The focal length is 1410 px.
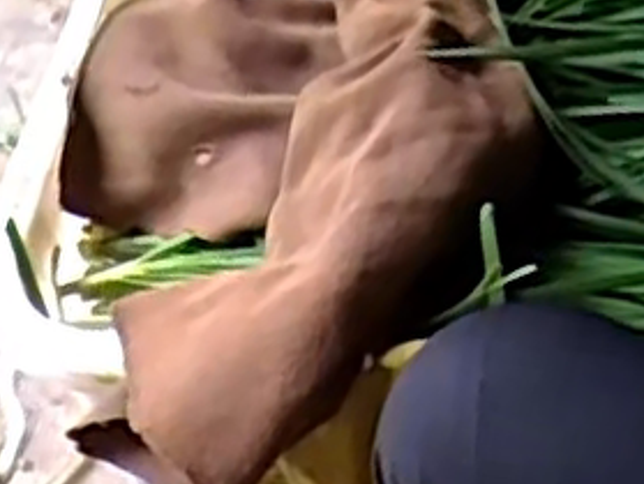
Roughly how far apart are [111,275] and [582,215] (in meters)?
0.250

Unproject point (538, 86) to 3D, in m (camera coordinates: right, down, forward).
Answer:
(0.116, -0.083, 0.762)

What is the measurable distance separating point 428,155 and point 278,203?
9.3cm

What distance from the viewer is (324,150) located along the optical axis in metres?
0.721

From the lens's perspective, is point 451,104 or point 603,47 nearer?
point 451,104

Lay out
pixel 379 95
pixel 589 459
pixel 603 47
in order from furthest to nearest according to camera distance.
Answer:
pixel 603 47
pixel 379 95
pixel 589 459

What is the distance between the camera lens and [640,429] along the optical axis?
20.97 inches

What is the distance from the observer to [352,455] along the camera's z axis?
65.7 cm

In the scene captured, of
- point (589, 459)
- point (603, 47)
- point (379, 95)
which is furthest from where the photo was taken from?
point (603, 47)

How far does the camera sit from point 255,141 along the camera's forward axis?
0.762 metres

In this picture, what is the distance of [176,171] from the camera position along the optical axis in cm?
78.5

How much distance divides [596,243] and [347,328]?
15.1 cm

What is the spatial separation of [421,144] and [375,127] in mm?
25

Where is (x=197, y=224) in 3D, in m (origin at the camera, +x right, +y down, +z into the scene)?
(-0.066, -0.009, 0.759)

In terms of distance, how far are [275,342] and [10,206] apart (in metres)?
0.209

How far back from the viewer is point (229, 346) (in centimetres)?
63.9

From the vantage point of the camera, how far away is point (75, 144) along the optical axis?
0.788 metres

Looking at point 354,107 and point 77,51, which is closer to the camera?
point 354,107

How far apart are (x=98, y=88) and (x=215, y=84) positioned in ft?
0.222

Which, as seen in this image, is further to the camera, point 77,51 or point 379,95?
point 77,51

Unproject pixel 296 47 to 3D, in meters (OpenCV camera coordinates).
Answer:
(-0.014, -0.107, 0.801)

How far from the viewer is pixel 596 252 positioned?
0.707 m

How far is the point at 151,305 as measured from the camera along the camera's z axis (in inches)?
27.00
